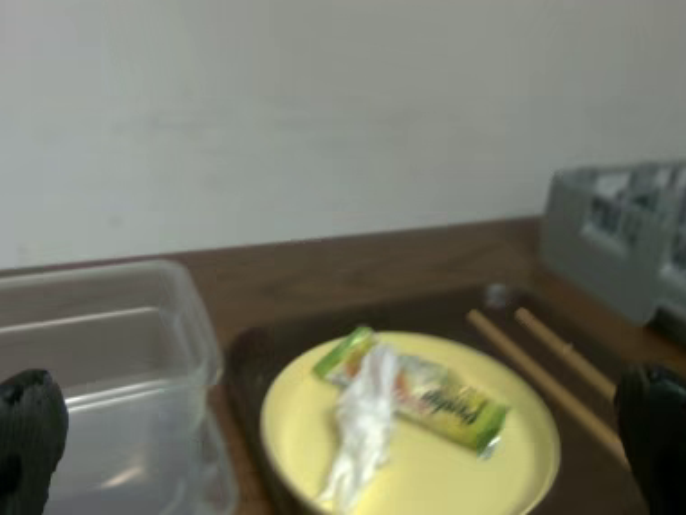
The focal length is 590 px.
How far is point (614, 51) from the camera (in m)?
0.747
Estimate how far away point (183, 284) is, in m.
0.362
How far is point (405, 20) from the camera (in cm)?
63.6
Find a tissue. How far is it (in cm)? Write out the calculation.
Pixel: (365, 405)
Edge pixels: (338, 424), (391, 434)
Size in pixels = sqrt((391 - 338)**2 + (434 - 424)**2) = 54 px
Physical size ~ 3.3 cm
Distance = focal length * physical size / size in pixels = 590 * 3.3 / 54 = 36.1 cm
